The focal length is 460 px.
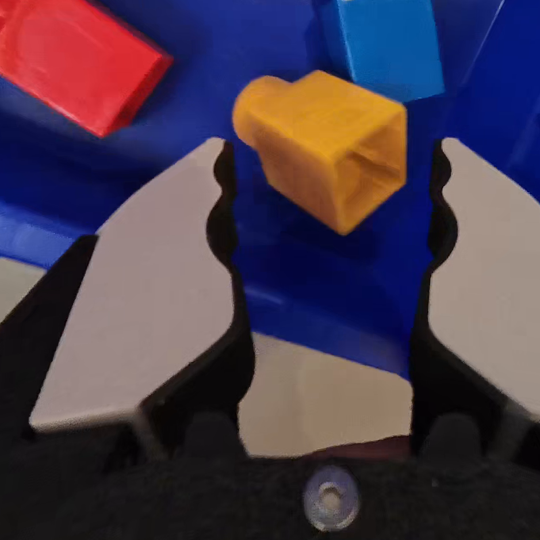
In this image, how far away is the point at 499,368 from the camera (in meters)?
0.067

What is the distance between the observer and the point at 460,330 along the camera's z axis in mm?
71

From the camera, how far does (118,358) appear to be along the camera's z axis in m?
0.075

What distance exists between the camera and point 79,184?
16.4cm

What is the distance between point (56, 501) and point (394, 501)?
0.124 feet

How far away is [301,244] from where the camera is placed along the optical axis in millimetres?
196

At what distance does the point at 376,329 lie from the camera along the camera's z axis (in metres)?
0.161

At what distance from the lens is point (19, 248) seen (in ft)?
0.460

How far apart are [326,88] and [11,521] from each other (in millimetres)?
118

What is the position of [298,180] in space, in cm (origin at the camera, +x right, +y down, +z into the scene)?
(1.0, -2.8, 13.7)

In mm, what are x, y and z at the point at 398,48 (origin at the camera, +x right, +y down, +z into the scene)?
(42, -71, 134)

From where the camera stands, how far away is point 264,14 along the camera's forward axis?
15.7cm

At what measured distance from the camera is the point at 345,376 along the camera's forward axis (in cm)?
22.7

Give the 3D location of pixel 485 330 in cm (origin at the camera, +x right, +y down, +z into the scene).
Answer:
(3.4, 0.9, 7.1)
